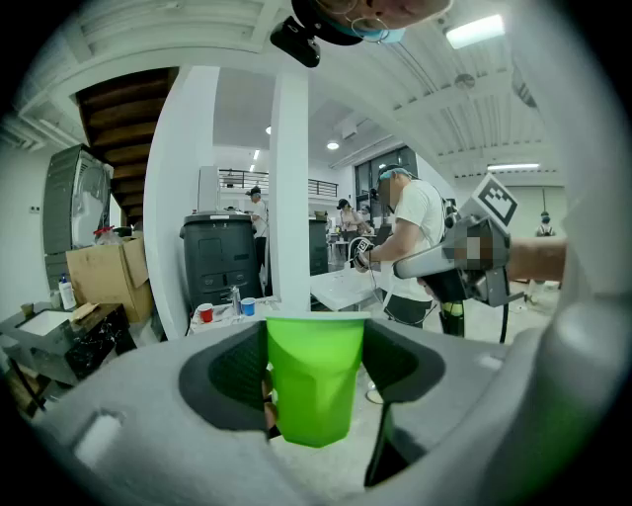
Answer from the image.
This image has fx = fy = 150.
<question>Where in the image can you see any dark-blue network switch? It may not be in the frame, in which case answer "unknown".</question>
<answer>unknown</answer>
<question>Find any cup and give the pixel. It may not be in the frame, in which case answer "unknown".</question>
<answer>x=314, y=380</answer>
<question>Is it the spot at pixel x=187, y=169 or the spot at pixel x=358, y=298 that's closer to the camera?</question>
<answer>the spot at pixel x=358, y=298</answer>
